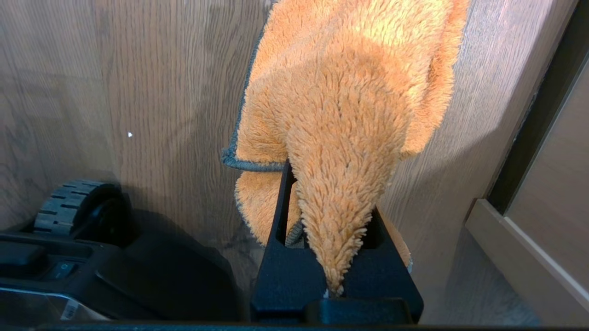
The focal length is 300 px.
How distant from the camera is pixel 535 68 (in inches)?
16.83

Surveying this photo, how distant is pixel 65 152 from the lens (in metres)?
0.495

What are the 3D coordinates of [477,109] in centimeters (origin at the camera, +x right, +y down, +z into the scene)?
(28.4, -8.3, 45.3)

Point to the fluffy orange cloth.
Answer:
(349,100)

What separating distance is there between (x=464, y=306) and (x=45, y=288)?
752 mm

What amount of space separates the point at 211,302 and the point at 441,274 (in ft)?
1.501

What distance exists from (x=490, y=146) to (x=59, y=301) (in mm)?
609

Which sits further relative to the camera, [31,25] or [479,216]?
[479,216]

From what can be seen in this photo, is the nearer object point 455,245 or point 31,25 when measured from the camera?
point 31,25

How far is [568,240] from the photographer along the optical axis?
1.135 feet

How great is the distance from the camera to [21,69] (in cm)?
44.2

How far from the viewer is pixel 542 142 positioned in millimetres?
401

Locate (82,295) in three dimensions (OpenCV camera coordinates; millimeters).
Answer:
(-211, 133, 290)

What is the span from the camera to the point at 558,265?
353 mm

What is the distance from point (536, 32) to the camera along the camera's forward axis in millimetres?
409

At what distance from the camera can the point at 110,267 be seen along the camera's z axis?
1.070 ft

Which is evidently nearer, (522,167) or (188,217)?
(522,167)

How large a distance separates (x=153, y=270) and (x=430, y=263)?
0.507 m
